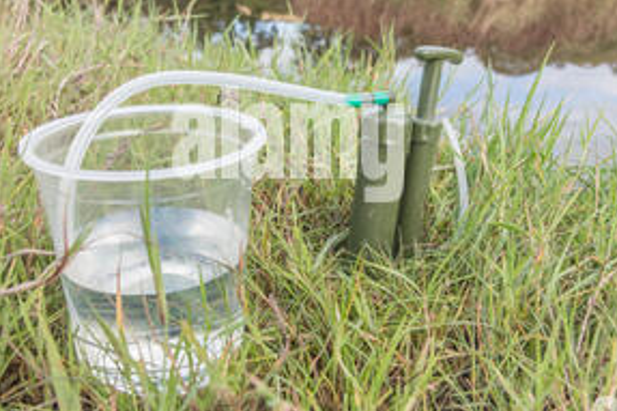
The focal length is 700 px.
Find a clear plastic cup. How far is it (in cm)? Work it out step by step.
Location: (151, 235)
Edges: (149, 106), (155, 384)
Size in pixels = √((155 − 149)² + (384 − 106)²) = 278 px
Physical size ≈ 22.0 cm
Depth = focal length × physical size / size in pixels = 700 × 22.0 / 278 = 55.4 cm
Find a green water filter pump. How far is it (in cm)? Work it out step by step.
Location: (413, 173)
Edges: (375, 248), (435, 46)
Size in pixels = √((435 − 375)² + (248 − 46)²) = 211 px
Physical size ≈ 19.5 cm
Depth = focal length × physical size / size in pixels = 700 × 19.5 / 211 = 64.7 cm
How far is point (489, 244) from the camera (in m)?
0.663
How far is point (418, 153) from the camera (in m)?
0.637
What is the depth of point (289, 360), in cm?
56.8
